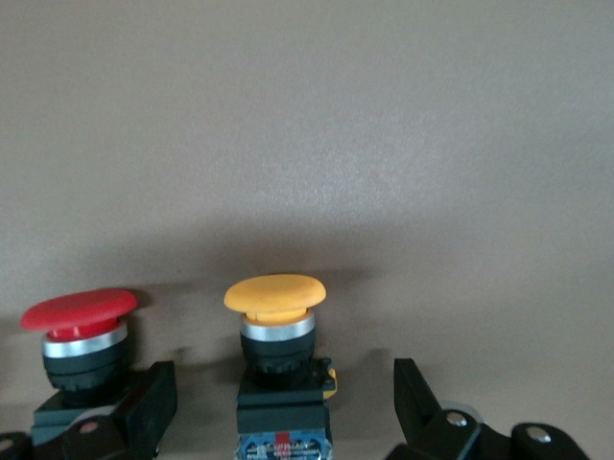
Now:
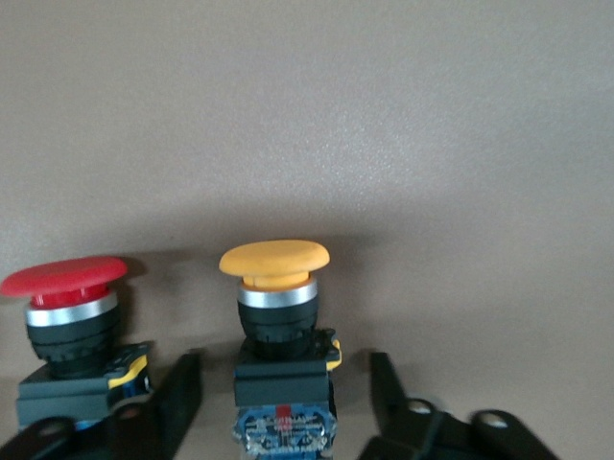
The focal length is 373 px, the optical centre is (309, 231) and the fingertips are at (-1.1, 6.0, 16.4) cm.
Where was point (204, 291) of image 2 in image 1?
[209, 321]
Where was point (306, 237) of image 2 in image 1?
[304, 267]
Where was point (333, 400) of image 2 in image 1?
[329, 426]
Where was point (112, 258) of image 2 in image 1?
[123, 291]
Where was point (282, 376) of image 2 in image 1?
[282, 405]
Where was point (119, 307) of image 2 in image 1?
[129, 337]
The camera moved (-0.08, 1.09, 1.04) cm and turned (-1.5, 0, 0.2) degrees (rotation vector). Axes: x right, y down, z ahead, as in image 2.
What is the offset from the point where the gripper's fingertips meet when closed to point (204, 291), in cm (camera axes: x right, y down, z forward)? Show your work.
Same point in image 1: (209, 321)
Lens distortion: small
Corrected for the turn = (209, 321) rotated by (1.5, 0, -0.2) degrees = (210, 311)
Shift in y = 311 - 291 = 20 px
Pixels from centre = 311 - 231 = 80 px
Depth = (focal length * move down - pixels from centre * move ahead) / shift = (373 * 1.09 - 80 * 1.04) / 20 = (406.57 - 83.2) / 20 = 323.37 / 20 = 16.2 cm
Right of the camera = (x - centre x) * depth / focal length = (204 - 309) * 16.2 / 373 = -4.6 cm
Down from the camera = (y - centre y) * depth / focal length = (291 - 231) * 16.2 / 373 = 2.6 cm
Offset = (right, down, depth) - fingertips = (-4.6, 2.6, 16.2) - (-1.1, 6.0, 16.4) = (-3.5, -3.4, -0.2) cm
Between the fingers? no
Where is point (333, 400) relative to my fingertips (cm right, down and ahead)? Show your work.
Same point in image 1: (329, 426)
Lens distortion: small
Corrected for the turn = (329, 426) rotated by (1.5, 0, -0.2) degrees = (329, 414)
Shift in y = 414 - 400 = 14 px
Pixels from centre = 414 - 231 = 183 px
Depth = (focal length * move down - pixels from centre * move ahead) / shift = (373 * 1.09 - 183 * 1.04) / 14 = (406.57 - 190.32) / 14 = 216.25 / 14 = 15.4 cm
Right of the camera = (x - centre x) * depth / focal length = (333 - 309) * 15.4 / 373 = 1.0 cm
Down from the camera = (y - centre y) * depth / focal length = (400 - 231) * 15.4 / 373 = 7.0 cm
Offset = (right, down, depth) - fingertips = (1.0, 7.0, 15.4) - (-1.1, 6.0, 16.4) = (2.1, 1.0, -1.0) cm
Between the fingers? maybe
